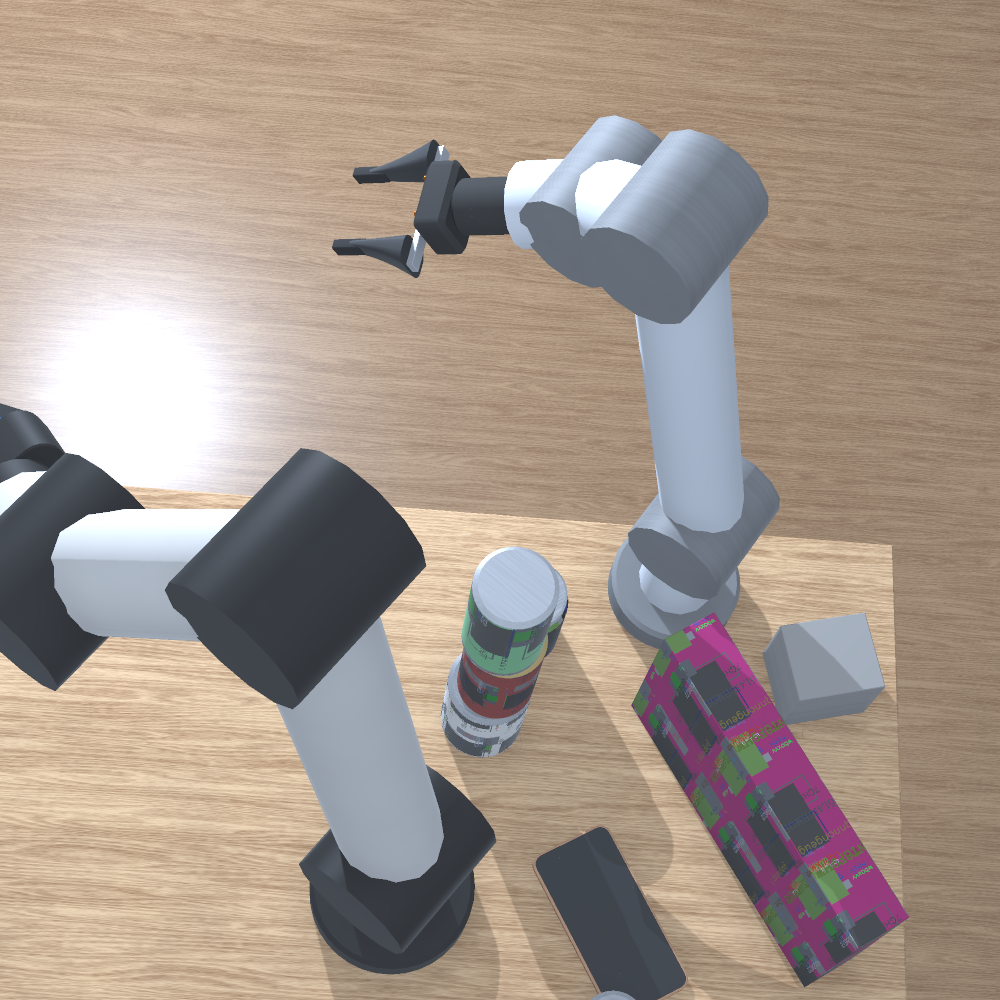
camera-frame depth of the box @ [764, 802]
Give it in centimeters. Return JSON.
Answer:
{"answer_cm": 164}
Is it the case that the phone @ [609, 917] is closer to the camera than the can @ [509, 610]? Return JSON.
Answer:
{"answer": false}
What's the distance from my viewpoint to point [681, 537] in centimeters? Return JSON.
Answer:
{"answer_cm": 168}
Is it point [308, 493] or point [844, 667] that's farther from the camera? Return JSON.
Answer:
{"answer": "point [844, 667]"}
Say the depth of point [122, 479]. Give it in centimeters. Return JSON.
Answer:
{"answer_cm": 261}
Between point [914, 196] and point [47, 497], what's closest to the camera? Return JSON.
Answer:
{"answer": "point [47, 497]"}
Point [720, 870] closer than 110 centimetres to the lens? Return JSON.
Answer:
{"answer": false}
